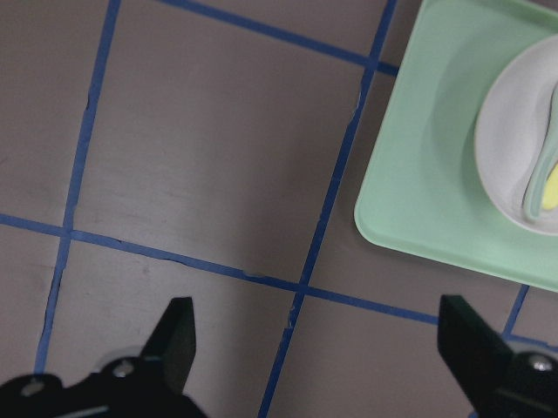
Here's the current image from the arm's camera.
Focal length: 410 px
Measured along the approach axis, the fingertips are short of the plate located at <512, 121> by 26.8 centimetres.
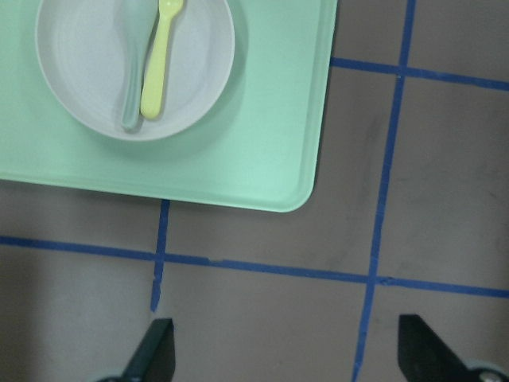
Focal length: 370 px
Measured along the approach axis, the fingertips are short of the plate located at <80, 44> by 25.1 centimetres.
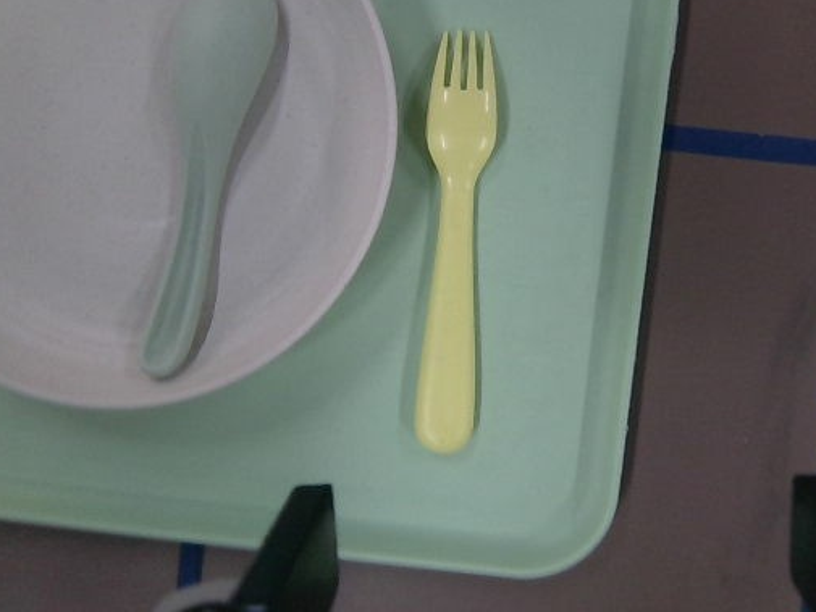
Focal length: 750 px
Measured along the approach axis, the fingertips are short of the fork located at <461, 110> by 12.5 centimetres.
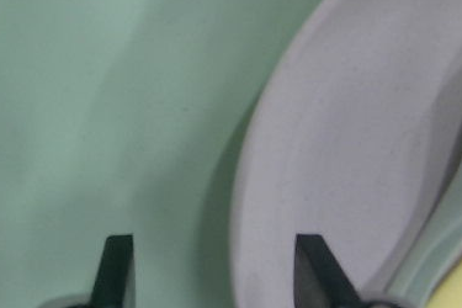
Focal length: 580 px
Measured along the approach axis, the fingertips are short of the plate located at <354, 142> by 4.2 centimetres.
